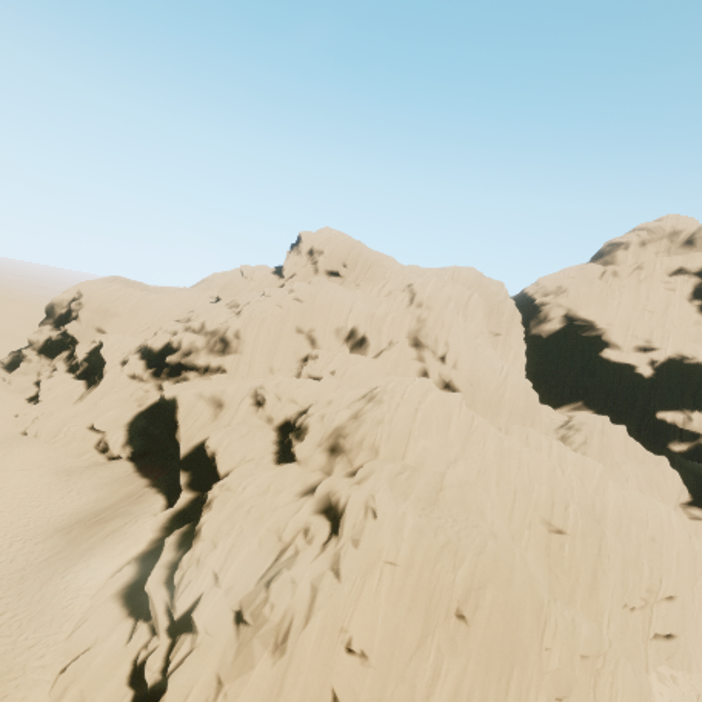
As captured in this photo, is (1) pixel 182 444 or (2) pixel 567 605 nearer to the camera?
(2) pixel 567 605

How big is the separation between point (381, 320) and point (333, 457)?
22.6m

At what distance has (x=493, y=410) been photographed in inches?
1689

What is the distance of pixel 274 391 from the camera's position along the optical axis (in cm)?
3407

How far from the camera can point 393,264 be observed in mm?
59066

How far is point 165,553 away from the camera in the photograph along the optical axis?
21.8 metres

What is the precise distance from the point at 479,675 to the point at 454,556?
151 inches

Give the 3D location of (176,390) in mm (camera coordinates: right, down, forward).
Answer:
(-14404, 3274, 39290)

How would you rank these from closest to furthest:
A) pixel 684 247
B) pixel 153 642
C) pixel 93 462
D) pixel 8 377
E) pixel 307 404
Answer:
pixel 153 642
pixel 307 404
pixel 93 462
pixel 8 377
pixel 684 247

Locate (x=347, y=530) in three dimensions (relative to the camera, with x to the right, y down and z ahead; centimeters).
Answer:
(-20, 713, 1934)

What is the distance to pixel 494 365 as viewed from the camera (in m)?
47.0

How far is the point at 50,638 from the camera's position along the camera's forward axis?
18.8 meters

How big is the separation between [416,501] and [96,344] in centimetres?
4774

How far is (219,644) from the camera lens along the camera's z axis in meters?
16.8

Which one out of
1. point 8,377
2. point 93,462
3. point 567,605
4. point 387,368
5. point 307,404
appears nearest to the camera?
point 567,605

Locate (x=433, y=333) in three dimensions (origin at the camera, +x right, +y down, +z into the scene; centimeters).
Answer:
(755, -157, 4702)

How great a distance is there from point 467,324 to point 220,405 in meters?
27.2

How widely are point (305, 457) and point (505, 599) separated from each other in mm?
12183

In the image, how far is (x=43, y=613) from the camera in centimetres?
1994

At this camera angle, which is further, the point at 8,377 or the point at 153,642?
the point at 8,377

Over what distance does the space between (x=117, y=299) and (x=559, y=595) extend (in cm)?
5742

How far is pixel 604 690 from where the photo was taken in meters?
26.5

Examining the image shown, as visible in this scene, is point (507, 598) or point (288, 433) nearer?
point (507, 598)
